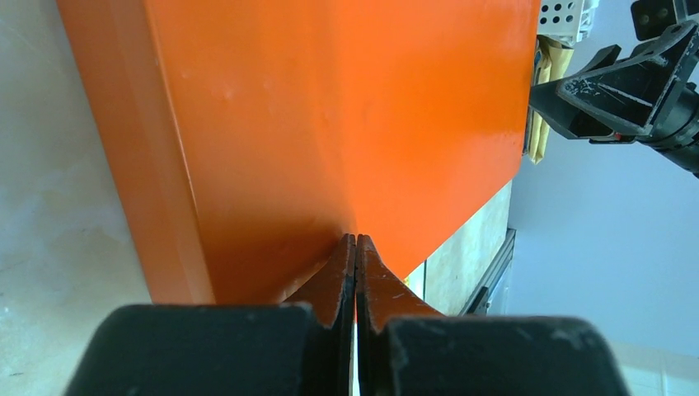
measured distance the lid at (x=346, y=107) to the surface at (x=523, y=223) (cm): 78.3
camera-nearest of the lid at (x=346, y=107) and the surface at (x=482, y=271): lid at (x=346, y=107)
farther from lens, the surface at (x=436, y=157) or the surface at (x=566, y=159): surface at (x=566, y=159)
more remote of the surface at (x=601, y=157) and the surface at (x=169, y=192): surface at (x=601, y=157)
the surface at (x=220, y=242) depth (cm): 10.2
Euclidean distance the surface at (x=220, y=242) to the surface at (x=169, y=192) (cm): 2.0
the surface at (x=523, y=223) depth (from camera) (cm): 80.7
